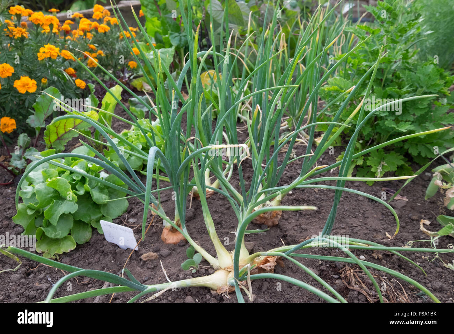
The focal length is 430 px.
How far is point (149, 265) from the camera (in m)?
0.736
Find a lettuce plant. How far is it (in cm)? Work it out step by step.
Location: (67, 202)
Edge pixels: (22, 226), (114, 175)
Size in the image = sqrt((114 - 22)^2 + (226 - 175)^2) = 105 px
Actual size ≈ 19.1 cm
Distance = focal length * actual size / size in the image = 430 * 19.1 / 105 = 78.2 cm
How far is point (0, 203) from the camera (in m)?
0.890
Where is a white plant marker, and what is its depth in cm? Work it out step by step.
Location: (119, 235)
Edge pixels: (99, 222), (138, 247)
Size in the image = sqrt((138 - 99)^2 + (247 - 222)^2) = 46 px
Actual size ≈ 8.2 cm
Distance = focal length * actual size / size in the image = 430 * 8.2 / 46 = 76.7 cm
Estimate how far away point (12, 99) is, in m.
0.981
